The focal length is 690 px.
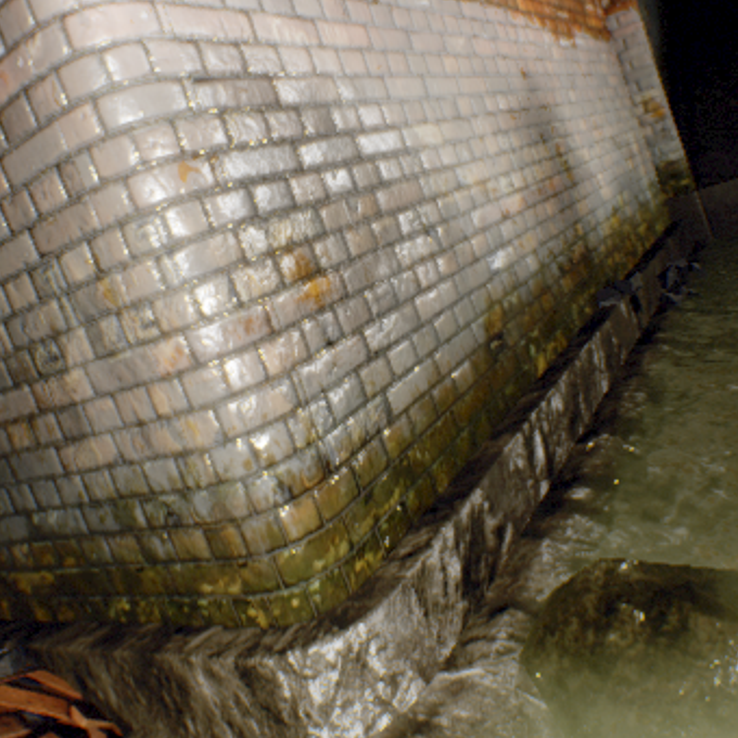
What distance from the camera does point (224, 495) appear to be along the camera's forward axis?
1668 millimetres

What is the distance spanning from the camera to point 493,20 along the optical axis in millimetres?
3285

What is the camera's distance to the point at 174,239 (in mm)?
1528

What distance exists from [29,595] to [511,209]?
2318 millimetres

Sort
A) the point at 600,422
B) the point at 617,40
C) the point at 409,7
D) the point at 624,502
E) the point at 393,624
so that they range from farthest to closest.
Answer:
the point at 617,40 → the point at 600,422 → the point at 409,7 → the point at 624,502 → the point at 393,624

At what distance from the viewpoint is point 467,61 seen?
9.58 feet

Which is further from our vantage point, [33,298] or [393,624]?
[33,298]

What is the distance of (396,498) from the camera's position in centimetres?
194

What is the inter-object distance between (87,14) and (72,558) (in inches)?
59.5

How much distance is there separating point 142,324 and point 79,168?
0.38 meters

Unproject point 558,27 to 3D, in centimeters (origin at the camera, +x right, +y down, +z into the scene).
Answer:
(123, -222, 423)

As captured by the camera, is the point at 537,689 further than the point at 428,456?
No

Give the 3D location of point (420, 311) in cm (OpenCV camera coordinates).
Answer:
(16, -20, 221)

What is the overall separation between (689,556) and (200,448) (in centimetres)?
145

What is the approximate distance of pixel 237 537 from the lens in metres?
1.69

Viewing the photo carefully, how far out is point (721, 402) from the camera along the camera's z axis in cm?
304

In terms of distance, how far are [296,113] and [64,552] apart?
1.45 metres

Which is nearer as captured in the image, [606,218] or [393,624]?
[393,624]

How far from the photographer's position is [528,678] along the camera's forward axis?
1.71m

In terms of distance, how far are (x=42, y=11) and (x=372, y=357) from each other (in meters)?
1.17

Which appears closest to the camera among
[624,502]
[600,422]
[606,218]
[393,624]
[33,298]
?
[393,624]

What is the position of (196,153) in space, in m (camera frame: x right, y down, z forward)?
(-0.40, -0.51, 1.55)

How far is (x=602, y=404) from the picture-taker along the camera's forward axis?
3.01 m
